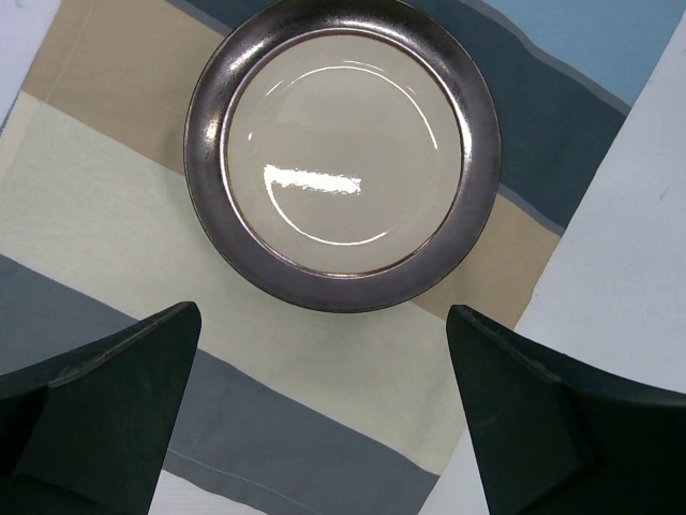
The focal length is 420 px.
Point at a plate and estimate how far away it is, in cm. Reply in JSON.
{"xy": [341, 145], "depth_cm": 30.6}
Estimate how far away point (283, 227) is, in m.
0.30
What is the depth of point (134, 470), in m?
0.10
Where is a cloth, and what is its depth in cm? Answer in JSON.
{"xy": [325, 413], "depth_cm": 32.8}
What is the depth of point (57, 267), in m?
0.30
